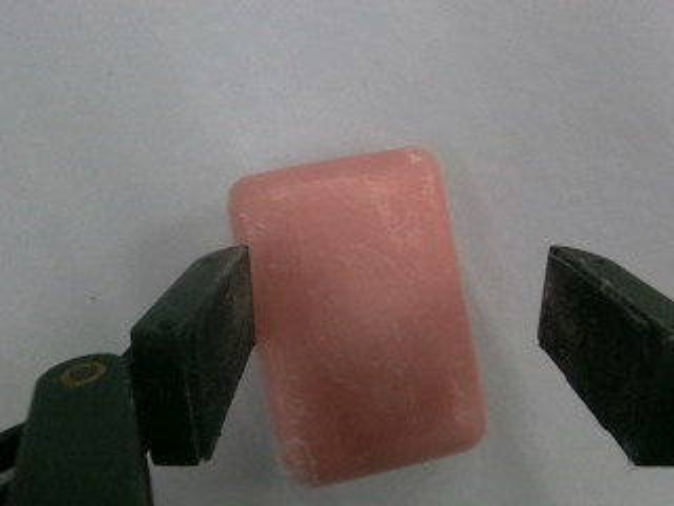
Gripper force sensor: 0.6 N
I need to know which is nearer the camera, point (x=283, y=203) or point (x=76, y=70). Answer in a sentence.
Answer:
Between point (x=283, y=203) and point (x=76, y=70), the one more in the foreground is point (x=283, y=203).
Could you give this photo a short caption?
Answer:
A pink, soap-like bar lies on a pale surface between two dark gripper fingers.
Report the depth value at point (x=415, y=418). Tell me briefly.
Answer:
Looking through the camera, point (x=415, y=418) is about 4.1 in away.
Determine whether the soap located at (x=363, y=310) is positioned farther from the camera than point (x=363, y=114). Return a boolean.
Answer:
False
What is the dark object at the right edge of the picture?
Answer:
A gripper finger
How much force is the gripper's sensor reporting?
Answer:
The gripper force sensor reads 0.6 N.
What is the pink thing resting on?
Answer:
The pink bar is resting on a plain, pale surface.
